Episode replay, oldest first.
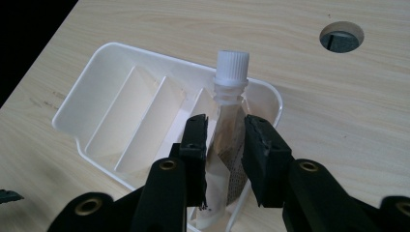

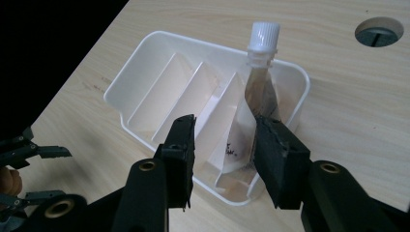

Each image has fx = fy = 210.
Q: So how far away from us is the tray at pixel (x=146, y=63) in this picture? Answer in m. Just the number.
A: 0.310
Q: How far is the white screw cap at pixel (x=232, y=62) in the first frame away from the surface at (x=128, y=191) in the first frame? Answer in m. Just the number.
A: 0.259
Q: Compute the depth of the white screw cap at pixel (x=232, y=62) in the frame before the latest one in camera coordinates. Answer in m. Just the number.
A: 0.088
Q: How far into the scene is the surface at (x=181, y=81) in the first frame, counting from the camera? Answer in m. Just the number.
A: 0.257
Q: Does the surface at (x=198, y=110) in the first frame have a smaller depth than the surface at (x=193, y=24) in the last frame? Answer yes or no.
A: yes
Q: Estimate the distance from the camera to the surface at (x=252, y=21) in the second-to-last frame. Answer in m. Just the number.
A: 0.317
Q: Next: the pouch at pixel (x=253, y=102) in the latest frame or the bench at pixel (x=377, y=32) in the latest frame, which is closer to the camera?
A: pouch
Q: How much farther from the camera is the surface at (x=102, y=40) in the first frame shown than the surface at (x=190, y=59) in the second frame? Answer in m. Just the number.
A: 0.105
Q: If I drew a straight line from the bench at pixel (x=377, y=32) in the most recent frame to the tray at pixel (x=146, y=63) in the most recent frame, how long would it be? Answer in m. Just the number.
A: 0.322
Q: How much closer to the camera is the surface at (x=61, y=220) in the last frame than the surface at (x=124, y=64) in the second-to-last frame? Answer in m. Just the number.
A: 0.231
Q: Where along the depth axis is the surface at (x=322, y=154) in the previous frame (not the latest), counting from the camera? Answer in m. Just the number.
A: 0.229
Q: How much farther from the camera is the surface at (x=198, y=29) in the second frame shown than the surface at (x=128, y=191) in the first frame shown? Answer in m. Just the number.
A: 0.118
